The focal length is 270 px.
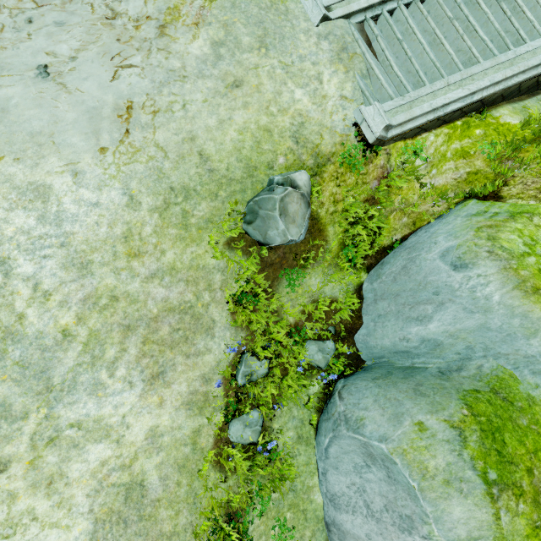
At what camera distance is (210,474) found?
4.58 m

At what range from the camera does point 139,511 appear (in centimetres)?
406

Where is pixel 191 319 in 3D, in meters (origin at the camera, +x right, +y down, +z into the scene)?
(-1.39, 0.87, 4.75)

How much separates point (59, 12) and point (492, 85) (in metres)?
7.95

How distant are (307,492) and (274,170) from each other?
20.1ft

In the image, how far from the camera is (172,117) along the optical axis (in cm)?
450

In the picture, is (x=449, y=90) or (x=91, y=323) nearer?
(x=91, y=323)

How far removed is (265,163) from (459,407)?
479 cm

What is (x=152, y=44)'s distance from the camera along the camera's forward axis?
4.52 meters

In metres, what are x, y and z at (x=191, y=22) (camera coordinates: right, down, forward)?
(-1.37, -4.31, 4.70)

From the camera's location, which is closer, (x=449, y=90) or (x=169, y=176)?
(x=169, y=176)

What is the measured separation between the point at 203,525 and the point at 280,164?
6144 mm

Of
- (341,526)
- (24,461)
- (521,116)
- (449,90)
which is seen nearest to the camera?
(24,461)

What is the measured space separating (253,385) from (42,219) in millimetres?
4379

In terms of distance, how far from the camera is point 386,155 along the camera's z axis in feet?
18.1

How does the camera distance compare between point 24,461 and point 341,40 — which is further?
point 341,40

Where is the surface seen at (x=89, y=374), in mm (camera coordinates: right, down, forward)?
(-2776, 1585, 4141)

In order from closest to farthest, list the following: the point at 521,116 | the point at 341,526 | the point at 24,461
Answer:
1. the point at 24,461
2. the point at 341,526
3. the point at 521,116

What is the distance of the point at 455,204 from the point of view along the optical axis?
5.76 meters

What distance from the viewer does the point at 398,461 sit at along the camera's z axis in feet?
11.9

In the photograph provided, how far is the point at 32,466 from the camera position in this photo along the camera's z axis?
3.80 m

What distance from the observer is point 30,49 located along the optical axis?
4.27 meters

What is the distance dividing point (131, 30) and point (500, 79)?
6.85 meters
